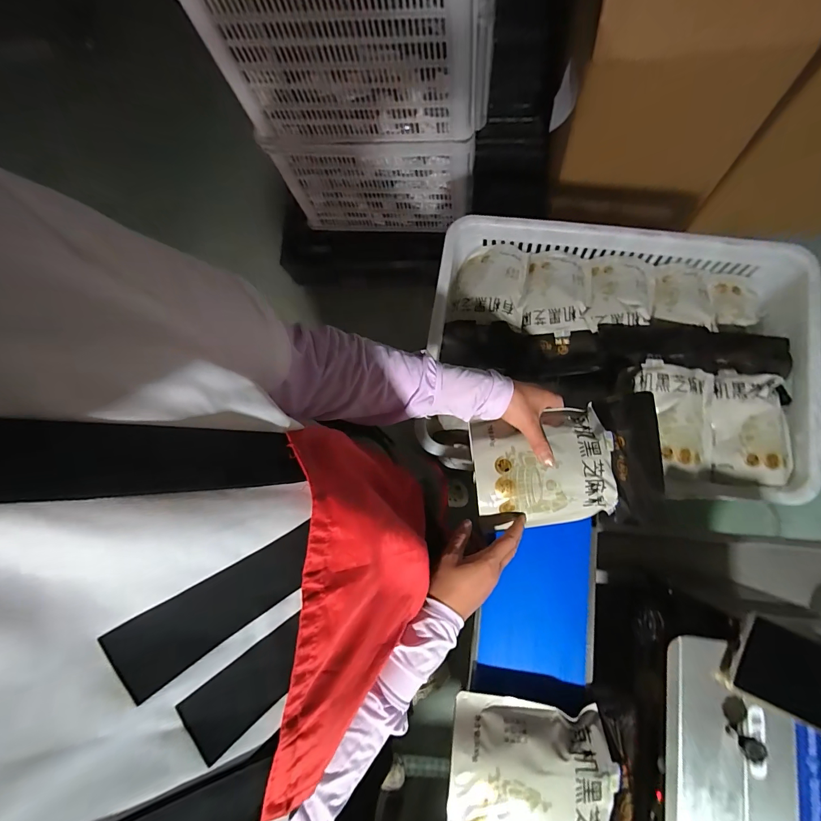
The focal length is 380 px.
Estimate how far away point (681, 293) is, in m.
0.642
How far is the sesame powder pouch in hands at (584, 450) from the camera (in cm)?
48.6
